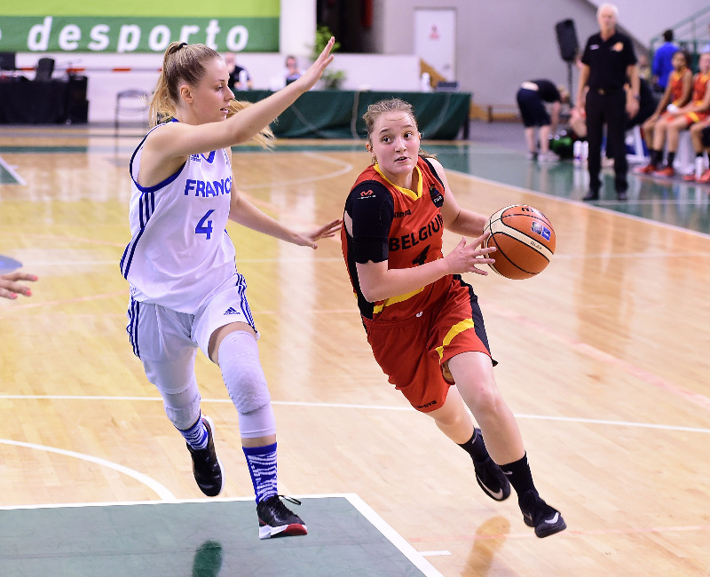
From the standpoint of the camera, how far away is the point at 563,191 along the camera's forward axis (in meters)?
13.5

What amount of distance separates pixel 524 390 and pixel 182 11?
1965 centimetres

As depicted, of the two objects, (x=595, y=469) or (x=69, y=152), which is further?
(x=69, y=152)

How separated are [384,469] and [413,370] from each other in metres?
0.80

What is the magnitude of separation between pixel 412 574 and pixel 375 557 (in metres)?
0.18

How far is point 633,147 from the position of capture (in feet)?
57.8

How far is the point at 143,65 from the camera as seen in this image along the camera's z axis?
23484 millimetres

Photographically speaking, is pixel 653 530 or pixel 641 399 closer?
pixel 653 530

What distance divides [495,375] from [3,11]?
64.9ft

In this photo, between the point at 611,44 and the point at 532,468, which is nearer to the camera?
the point at 532,468

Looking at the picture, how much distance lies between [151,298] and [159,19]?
21048 millimetres

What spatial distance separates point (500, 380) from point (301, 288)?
2.60 metres

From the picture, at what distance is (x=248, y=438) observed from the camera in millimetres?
3432

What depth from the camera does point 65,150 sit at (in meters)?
17.2

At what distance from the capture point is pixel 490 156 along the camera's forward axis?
17719mm

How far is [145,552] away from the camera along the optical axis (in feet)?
11.9

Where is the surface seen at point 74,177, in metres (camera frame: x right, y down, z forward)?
(-3.55, -1.41, 14.05)

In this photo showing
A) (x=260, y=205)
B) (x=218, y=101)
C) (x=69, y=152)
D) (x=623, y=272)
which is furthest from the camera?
(x=69, y=152)

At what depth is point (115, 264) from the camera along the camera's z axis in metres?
8.82

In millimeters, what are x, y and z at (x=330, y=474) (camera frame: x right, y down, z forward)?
(-98, 750, 4469)

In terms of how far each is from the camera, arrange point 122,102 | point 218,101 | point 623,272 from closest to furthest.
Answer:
point 218,101 → point 623,272 → point 122,102

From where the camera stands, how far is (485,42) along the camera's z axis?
27.1 metres

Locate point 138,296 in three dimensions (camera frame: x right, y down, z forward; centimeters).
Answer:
(-72, 3, 370)
